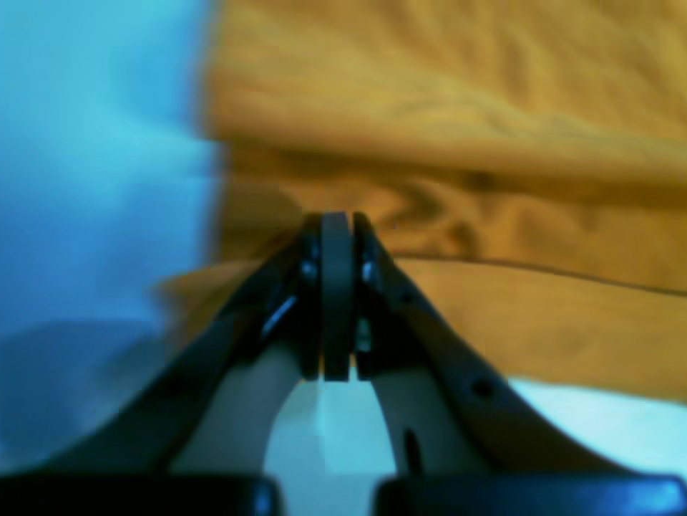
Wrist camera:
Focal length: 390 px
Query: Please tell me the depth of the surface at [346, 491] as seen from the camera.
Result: Depth: 128mm.
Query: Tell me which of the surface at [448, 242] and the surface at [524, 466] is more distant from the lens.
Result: The surface at [448, 242] is the farther one.
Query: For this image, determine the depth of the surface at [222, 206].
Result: About 130mm.
